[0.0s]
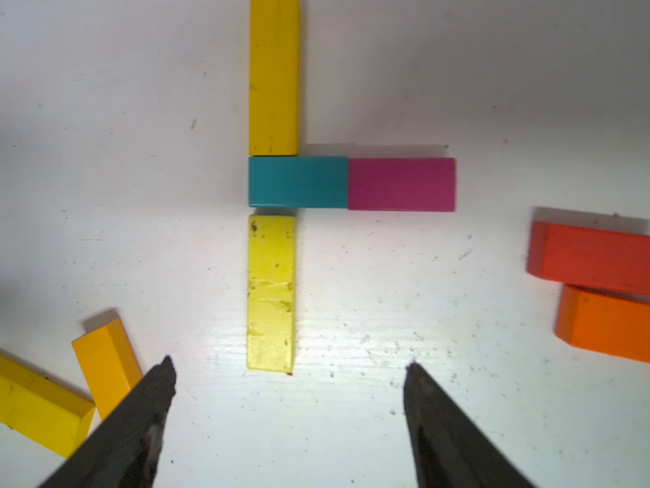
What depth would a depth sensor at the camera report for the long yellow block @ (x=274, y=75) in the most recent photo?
19.4 cm.
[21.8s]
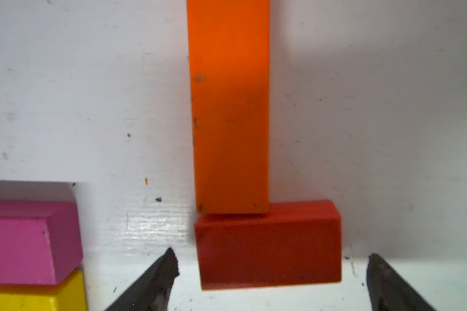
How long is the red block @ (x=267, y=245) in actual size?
5.9 cm.
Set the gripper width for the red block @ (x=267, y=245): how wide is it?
2.9 cm.
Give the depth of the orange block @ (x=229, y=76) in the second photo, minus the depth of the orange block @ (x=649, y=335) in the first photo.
-8.8 cm.
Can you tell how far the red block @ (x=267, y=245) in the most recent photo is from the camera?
9.3 cm.
